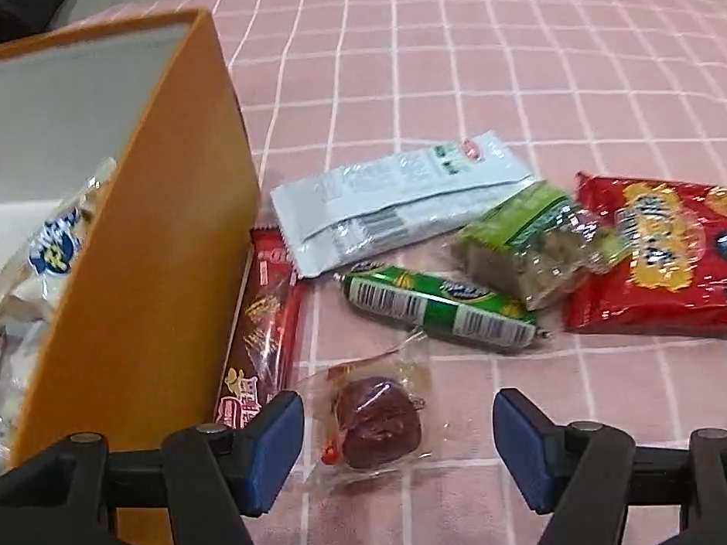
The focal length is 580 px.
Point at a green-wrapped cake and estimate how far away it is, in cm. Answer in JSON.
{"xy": [530, 240], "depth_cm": 23.0}
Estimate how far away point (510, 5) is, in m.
0.43
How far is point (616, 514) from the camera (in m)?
0.07
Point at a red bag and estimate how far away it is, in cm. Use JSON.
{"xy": [688, 260], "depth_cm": 24.0}
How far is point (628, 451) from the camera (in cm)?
9.0
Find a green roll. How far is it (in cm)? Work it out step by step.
Pixel: (441, 302)
Endpoints: (338, 277), (538, 335)
Apparent size = √((538 - 338)² + (335 - 277)²) = 208 px
Physical size ≈ 8.8 cm
Distance = focal length · physical size / apparent size = 580 · 8.8 / 208 = 24.5 cm
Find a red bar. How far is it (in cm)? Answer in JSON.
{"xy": [267, 321], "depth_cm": 24.1}
